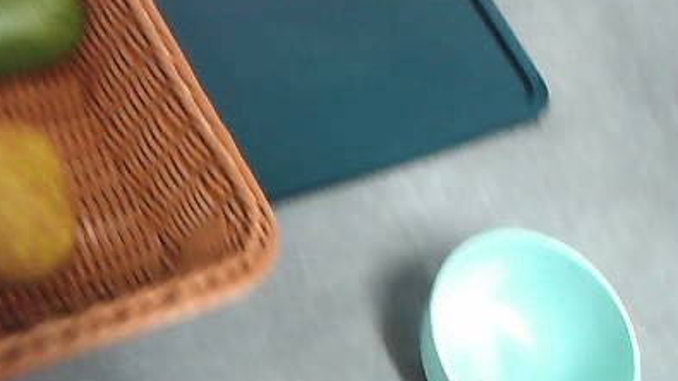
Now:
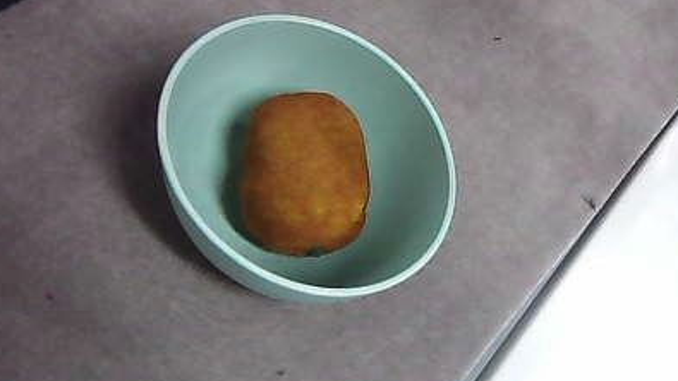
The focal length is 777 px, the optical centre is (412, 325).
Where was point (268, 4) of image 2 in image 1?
[513, 220]
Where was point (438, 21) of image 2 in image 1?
[640, 260]
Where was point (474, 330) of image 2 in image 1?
out of view
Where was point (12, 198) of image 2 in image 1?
[308, 315]
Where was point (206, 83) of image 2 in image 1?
[464, 268]
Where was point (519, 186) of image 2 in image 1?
out of view
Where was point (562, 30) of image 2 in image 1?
out of view
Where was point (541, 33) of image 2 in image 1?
out of view
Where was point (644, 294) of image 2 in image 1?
out of view
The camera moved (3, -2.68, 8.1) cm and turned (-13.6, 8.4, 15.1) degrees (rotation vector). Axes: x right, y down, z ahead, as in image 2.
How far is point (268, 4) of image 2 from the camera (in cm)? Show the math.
Same point in image 1: (513, 220)
Lens distortion: small
Without the rotation = (513, 220) rotated by (13.6, -8.4, -15.1) degrees = (344, 16)
Parallax in x = 344 - 268 = 76 px
Pixels from centre = 344 - 412 = -68 px
Depth = (focal length * move right - pixels from centre * move ahead) / parallax = (777 * 3 - (-68) * 8.1) / 76 = (2331 - (-550.8)) / 76 = 2881.8 / 76 = 37.9 cm
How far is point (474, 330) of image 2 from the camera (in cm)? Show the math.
Same point in image 1: out of view, so can't triangulate
Depth ≈ 37.6 cm
